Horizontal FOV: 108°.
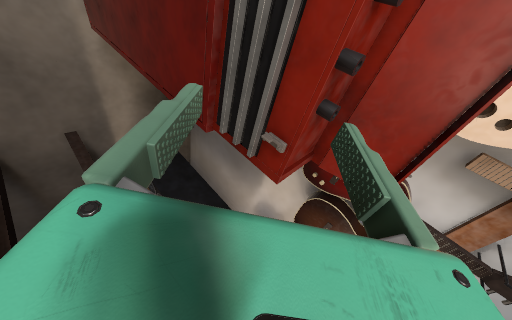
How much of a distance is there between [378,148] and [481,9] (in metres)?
0.245

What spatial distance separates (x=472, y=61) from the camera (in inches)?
11.39

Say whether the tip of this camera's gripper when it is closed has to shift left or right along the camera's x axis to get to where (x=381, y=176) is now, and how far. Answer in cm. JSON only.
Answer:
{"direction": "right", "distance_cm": 5.3}

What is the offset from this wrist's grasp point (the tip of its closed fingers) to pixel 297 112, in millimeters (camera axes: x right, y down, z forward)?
(60, -50, 184)

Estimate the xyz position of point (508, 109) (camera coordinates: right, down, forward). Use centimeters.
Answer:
(60.6, -12.1, 45.1)

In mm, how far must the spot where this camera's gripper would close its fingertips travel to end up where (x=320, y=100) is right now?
228

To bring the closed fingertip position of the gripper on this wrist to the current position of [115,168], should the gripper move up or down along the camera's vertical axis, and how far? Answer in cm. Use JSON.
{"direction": "down", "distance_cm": 3.5}

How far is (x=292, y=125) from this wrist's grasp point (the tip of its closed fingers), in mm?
210

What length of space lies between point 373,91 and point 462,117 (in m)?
0.147

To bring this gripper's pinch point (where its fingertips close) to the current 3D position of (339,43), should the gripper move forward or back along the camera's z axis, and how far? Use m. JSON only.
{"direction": "forward", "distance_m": 0.104}

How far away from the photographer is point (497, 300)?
69.6 cm

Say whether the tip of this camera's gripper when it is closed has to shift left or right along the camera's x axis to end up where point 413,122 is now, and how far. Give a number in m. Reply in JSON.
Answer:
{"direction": "right", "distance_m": 0.293}

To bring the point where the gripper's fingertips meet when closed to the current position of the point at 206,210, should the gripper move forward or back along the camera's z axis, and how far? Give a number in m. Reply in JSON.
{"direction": "back", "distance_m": 0.094}

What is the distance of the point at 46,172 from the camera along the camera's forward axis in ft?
4.073

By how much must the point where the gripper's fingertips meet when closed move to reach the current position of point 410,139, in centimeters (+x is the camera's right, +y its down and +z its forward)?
(30.0, -0.9, 23.8)

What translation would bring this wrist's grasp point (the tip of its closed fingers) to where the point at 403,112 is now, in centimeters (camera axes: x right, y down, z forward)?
(27.3, -6.0, 22.1)

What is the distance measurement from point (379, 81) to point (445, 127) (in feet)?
0.474

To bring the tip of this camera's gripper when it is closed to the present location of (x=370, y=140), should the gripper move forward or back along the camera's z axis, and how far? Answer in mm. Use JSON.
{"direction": "forward", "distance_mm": 275}

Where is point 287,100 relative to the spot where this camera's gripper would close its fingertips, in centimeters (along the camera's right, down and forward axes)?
(4.4, -7.3, 18.9)

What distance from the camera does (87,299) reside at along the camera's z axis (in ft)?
0.102
